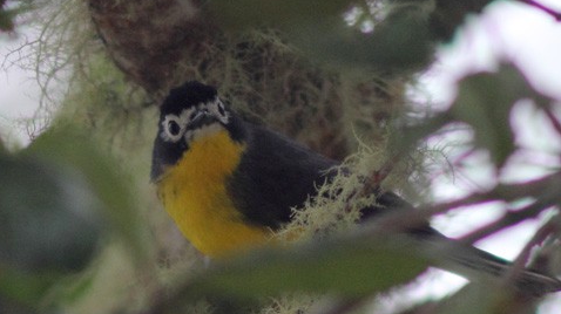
I'd like the distance from the camera to the green leaf at pixel (313,268). No need to be exact. -> ~41 cm
What's the distance to point (385,56) from the camera position? No need to be exact. -> ~45 cm
Give me the depth of point (362,241). No need to be exact. -> ~41 cm
